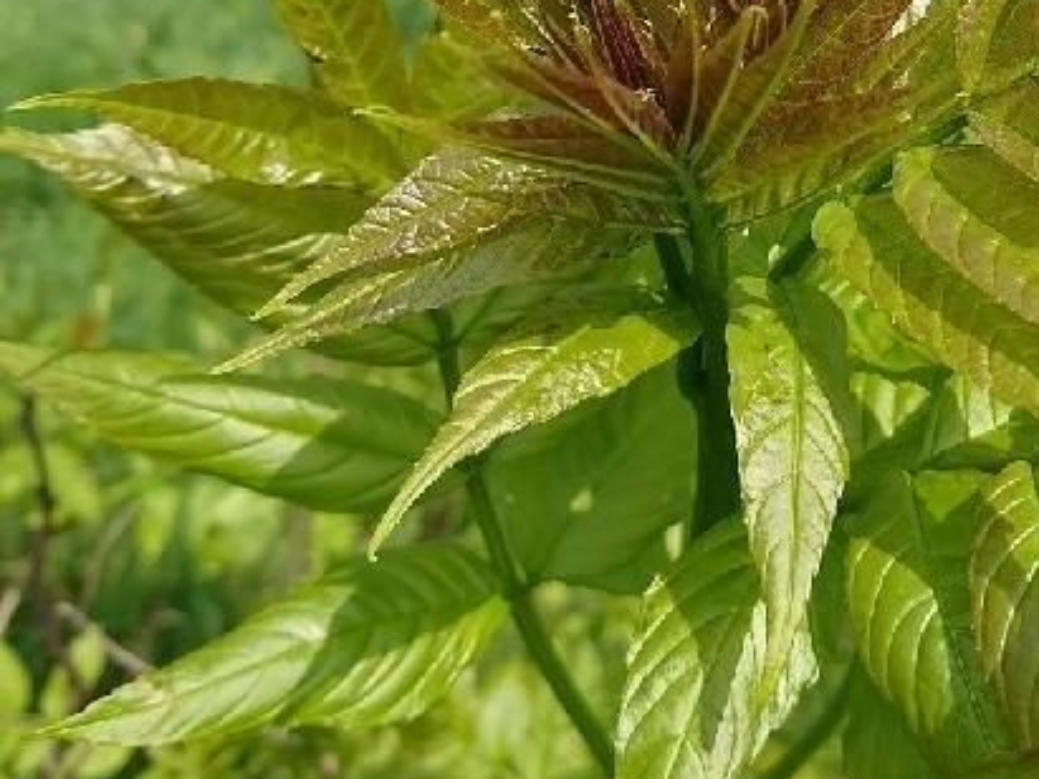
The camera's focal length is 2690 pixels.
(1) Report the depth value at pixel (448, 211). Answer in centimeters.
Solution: ~39.5 centimeters.
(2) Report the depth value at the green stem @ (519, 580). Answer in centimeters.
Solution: ~51.4 centimeters.
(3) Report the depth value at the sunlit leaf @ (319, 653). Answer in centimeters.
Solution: ~47.1 centimeters.
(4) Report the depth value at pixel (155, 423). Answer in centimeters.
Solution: ~47.4 centimeters.
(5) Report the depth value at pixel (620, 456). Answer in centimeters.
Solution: ~51.9 centimeters.
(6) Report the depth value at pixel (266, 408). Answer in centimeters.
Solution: ~48.2 centimeters.
